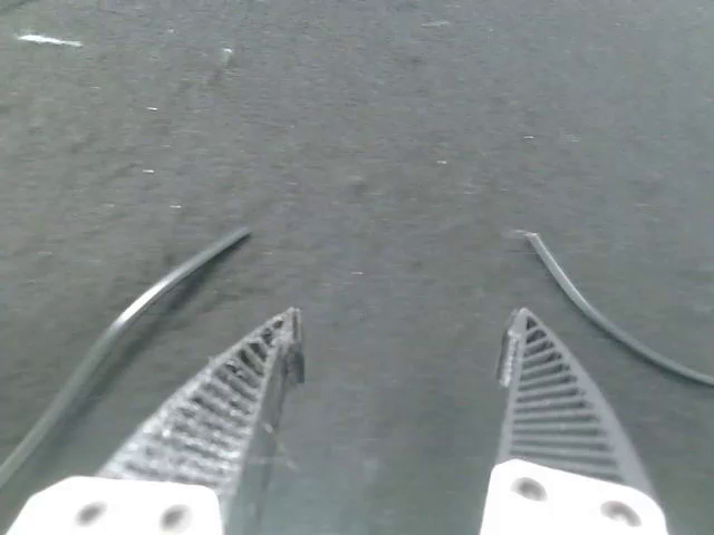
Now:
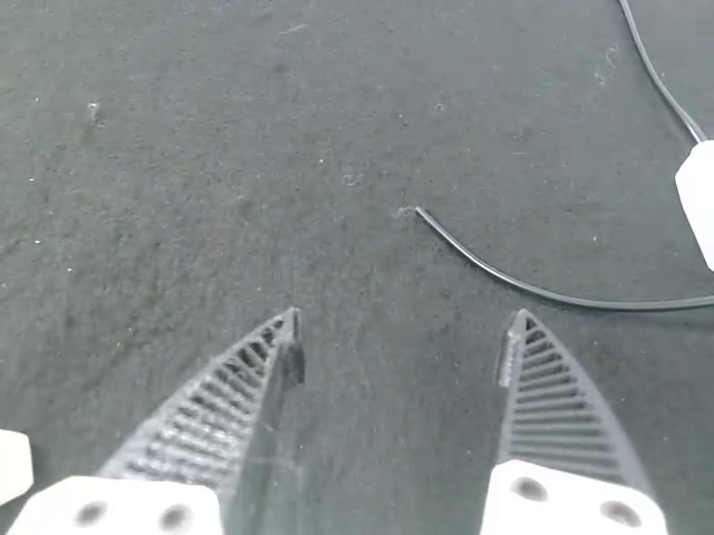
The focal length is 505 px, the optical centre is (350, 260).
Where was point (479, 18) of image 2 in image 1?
[625, 59]
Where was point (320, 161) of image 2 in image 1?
[443, 162]
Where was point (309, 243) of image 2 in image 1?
[418, 240]
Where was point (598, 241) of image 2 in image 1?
[705, 311]
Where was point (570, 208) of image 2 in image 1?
[683, 272]
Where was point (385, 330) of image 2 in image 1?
[478, 343]
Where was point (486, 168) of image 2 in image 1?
[607, 211]
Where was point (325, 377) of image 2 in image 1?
[412, 373]
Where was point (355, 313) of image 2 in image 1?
[451, 320]
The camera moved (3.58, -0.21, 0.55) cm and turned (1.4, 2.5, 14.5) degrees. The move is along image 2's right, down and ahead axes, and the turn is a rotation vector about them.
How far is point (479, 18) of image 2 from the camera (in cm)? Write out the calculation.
In image 1: (625, 59)
Lens distortion: small
Corrected for the turn = (625, 59) rotated by (-1.4, -2.5, -14.5) degrees = (539, 19)
Disparity in x = 539 − 479 = 60 px
Pixels from centre = 539 − 350 = 189 px
Depth = (focal length × move right − pixels from centre × move ahead) / disparity = (505 × 3.58 − 189 × 0.55) / 60 = (1807.9 − 103.95) / 60 = 1703.95 / 60 = 28.4 cm
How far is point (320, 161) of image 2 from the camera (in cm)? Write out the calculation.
In image 1: (443, 162)
Lens distortion: small
Corrected for the turn = (443, 162) rotated by (-1.4, -2.5, -14.5) degrees = (395, 158)
Disparity in x = 395 − 320 = 75 px
Pixels from centre = 395 − 350 = 45 px
Depth = (focal length × move right − pixels from centre × move ahead) / disparity = (505 × 3.58 − 45 × 0.55) / 75 = (1807.9 − 24.75) / 75 = 1783.15 / 75 = 23.8 cm
